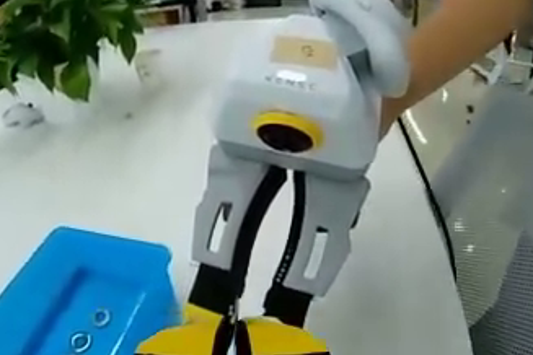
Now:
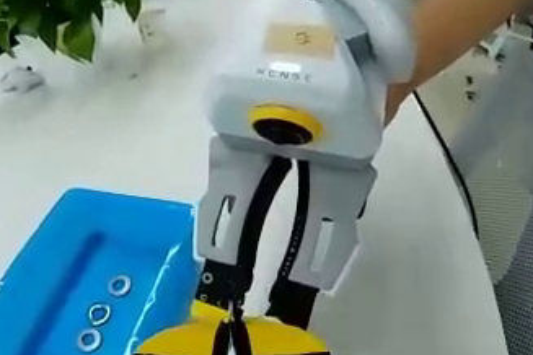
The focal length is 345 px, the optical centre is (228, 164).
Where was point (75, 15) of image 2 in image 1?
[72, 57]
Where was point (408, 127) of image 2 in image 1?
[391, 164]
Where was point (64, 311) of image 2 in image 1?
[50, 338]
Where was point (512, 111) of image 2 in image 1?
[493, 145]
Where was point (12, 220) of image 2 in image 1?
[7, 252]
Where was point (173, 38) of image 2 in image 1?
[168, 79]
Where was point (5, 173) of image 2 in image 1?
[3, 207]
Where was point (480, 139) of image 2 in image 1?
[461, 175]
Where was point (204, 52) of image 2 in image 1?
[198, 92]
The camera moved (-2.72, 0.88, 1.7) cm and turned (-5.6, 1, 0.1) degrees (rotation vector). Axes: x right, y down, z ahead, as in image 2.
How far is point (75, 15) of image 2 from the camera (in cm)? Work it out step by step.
In image 1: (72, 57)
Lens distortion: too large to triangulate
Depth by eye ≈ 49.3 cm
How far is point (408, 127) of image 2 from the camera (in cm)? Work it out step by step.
In image 1: (391, 164)
Lens distortion: too large to triangulate
Depth by eye ≈ 41.5 cm
